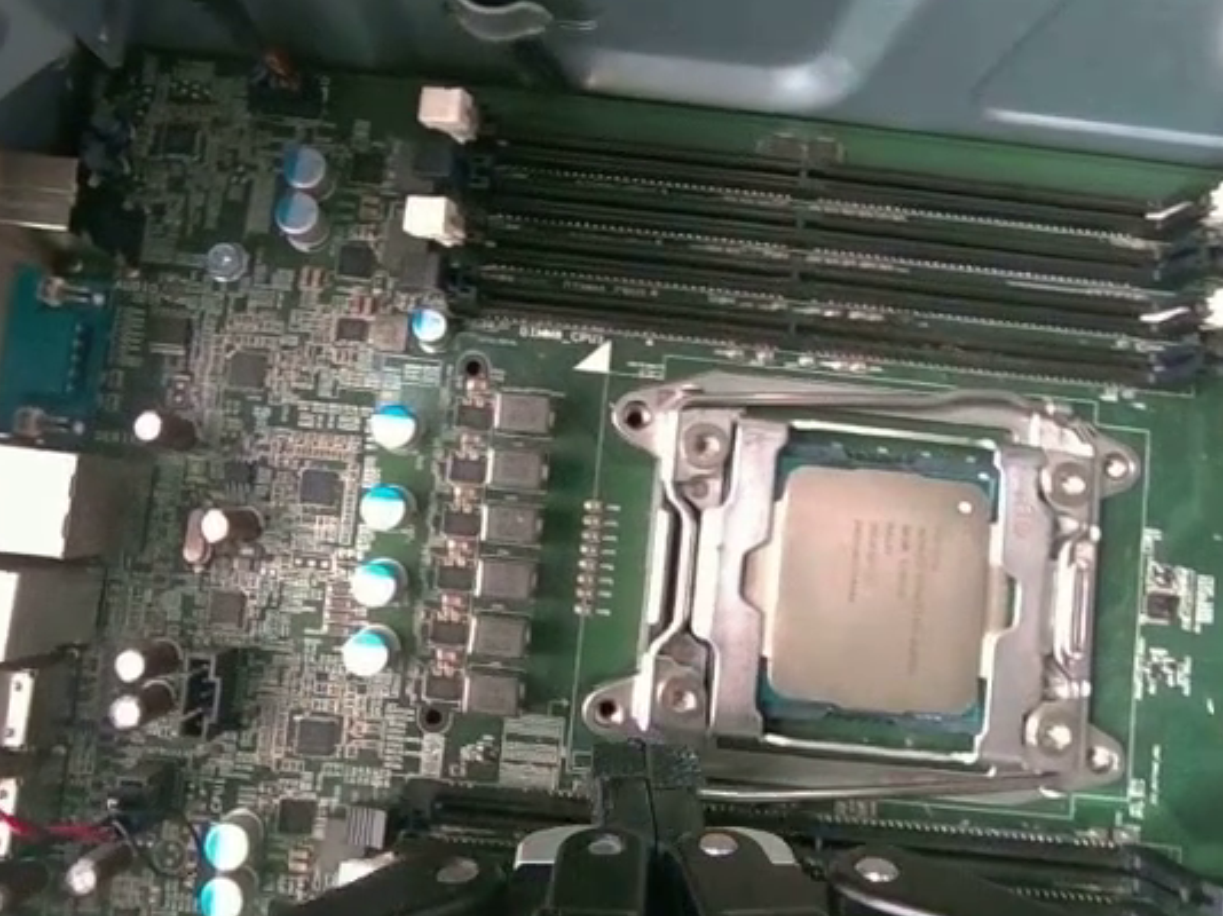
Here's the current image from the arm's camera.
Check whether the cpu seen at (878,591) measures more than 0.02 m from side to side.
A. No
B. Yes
B. Yes
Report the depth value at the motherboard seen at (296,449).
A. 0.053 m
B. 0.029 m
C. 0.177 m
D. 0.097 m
C. 0.177 m
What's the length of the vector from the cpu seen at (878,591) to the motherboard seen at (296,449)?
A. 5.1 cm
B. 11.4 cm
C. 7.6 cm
B. 11.4 cm
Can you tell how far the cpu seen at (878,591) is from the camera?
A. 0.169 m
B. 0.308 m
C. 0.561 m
A. 0.169 m
